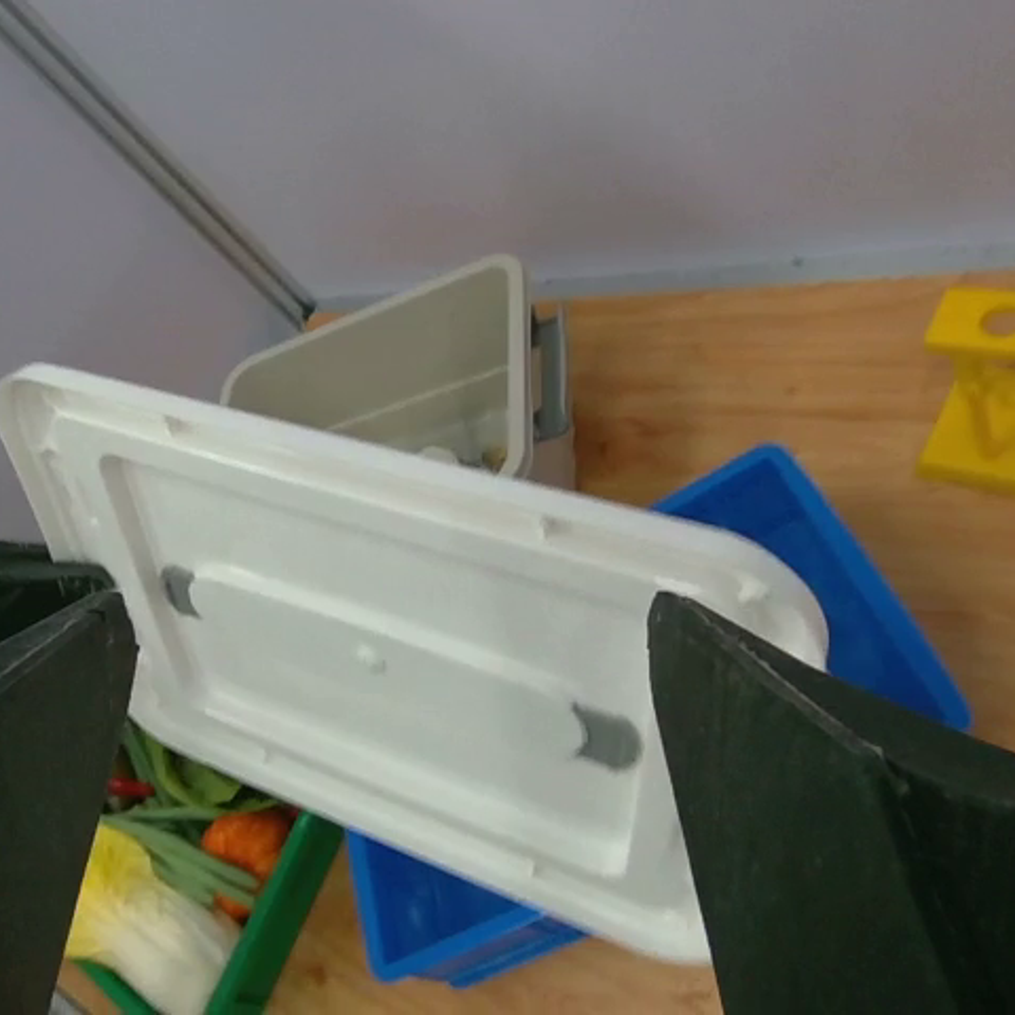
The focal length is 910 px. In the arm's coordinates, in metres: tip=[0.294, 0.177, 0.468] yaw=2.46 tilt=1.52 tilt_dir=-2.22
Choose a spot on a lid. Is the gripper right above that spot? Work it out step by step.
Lid: pixel (390, 601)
Going straight down, the gripper lands at: (869, 987)
Offset right in the picture ≈ -0.080 m
Offset up in the picture ≈ 0.094 m
Picture right, in the arm's axes = (cos(yaw), sin(yaw)) = (cos(2.46), sin(2.46)) = (-0.777, 0.630)
Picture up, in the arm's axes = (-sin(yaw), cos(yaw)) = (-0.630, -0.777)
Move = offset right * picture right + offset up * picture up = -0.080 * (-0.777, 0.630) + 0.094 * (-0.630, -0.777) = (0.003, -0.123) m
New position = tip + move = (0.294, 0.177) + (0.003, -0.123) = (0.297, 0.054) m
Distance to move = sqrt(0.003^2 + (-0.123)^2) = 0.123 m
Lined up (within 0.02 m)? 0.123 >= 0.02, so no
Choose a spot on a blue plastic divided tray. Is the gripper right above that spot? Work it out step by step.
Blue plastic divided tray: pixel (489, 942)
Going straight down, the gripper lands at: (869, 987)
Offset right in the picture ≈ -0.175 m
Offset up in the picture ≈ 0.028 m
Picture right, in the arm's axes = (cos(yaw), sin(yaw)) = (cos(2.46), sin(2.46)) = (-0.777, 0.630)
Picture up, in the arm's axes = (-sin(yaw), cos(yaw)) = (-0.630, -0.777)
Move = offset right * picture right + offset up * picture up = -0.175 * (-0.777, 0.630) + 0.028 * (-0.630, -0.777) = (0.118, -0.132) m
New position = tip + move = (0.294, 0.177) + (0.118, -0.132) = (0.412, 0.045) m
Distance to move = sqrt(0.118^2 + (-0.132)^2) = 0.177 m
Lined up (within 0.02 m)? 0.177 >= 0.02, so no
